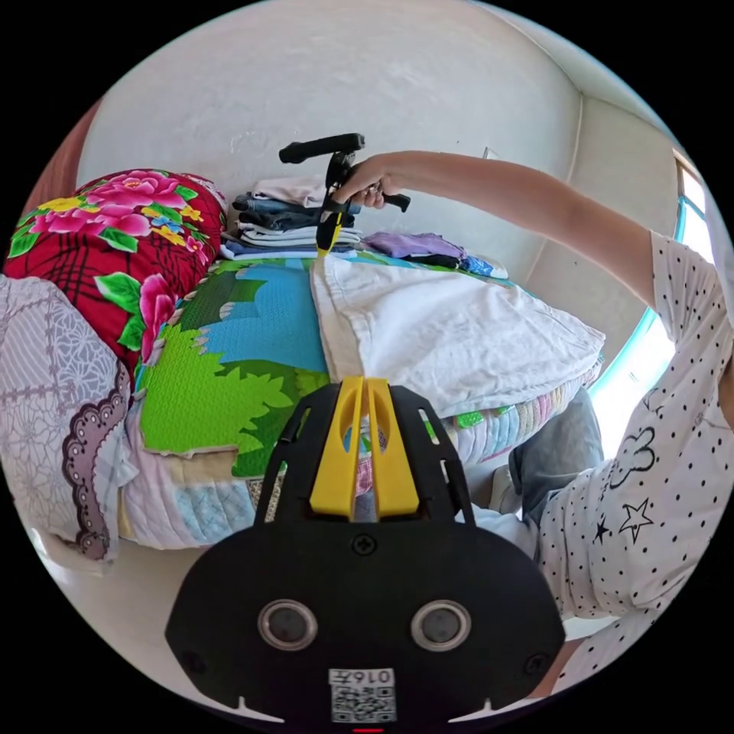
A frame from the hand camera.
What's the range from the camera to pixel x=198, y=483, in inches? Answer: 5.6
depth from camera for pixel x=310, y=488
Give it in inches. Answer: 2.5
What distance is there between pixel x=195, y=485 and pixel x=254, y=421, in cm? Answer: 8.5
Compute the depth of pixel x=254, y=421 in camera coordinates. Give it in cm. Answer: 18.3
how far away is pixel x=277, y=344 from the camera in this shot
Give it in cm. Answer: 26.1
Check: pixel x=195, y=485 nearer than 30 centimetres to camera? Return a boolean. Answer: true
